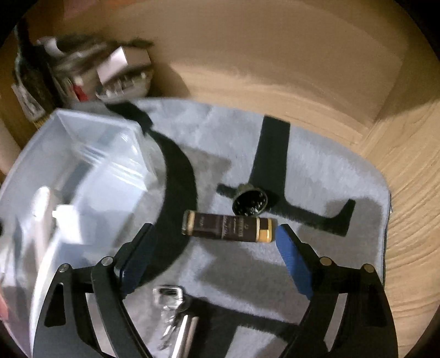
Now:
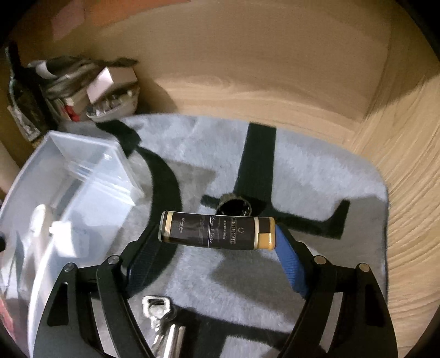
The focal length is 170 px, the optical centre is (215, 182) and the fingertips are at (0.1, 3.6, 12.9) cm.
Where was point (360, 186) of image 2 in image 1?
[365, 188]
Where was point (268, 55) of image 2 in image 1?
[287, 51]
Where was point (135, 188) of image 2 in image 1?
[149, 173]
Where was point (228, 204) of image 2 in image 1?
[245, 194]
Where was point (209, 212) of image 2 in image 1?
[225, 201]
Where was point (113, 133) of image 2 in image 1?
[124, 115]
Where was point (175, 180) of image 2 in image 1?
[190, 166]
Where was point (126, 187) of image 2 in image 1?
[139, 171]
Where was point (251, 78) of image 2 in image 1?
[266, 72]
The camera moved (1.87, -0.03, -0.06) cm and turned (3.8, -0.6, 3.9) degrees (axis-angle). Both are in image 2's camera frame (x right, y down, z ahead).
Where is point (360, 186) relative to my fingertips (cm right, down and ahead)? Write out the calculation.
Same point in image 1: (365, 188)
Lens distortion: too large to triangulate
Depth by eye ~ 15.9 cm
Right of the camera ~ 18.6 cm
Down from the camera ~ 0.5 cm
From the fingertips = (right, down, depth) - fingertips = (18.6, 0.5, 15.9) - (0.1, 3.6, 12.9) = (18.5, -3.1, 3.0) cm
Between the fingers? no
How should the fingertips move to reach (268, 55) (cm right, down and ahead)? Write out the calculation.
Same point in image 1: (287, 51)
Lens distortion: too large to triangulate
Depth by eye ~ 19.2 cm
Right of the camera ~ 8.0 cm
Down from the camera ~ -19.0 cm
From the fingertips = (right, down, depth) - fingertips = (8.0, -19.0, 19.2) - (0.1, 3.6, 12.9) = (7.9, -22.6, 6.3) cm
Between the fingers? no
